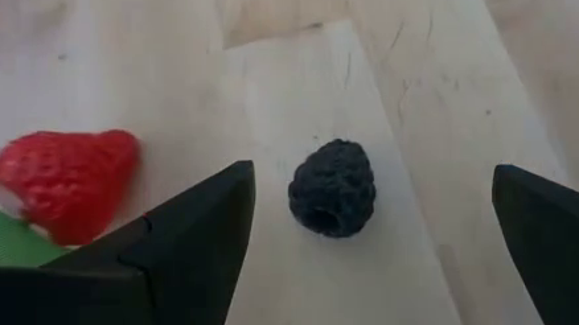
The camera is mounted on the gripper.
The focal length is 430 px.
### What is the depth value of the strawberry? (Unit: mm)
104

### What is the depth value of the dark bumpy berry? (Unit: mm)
108

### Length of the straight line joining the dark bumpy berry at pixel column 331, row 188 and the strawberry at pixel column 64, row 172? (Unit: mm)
65

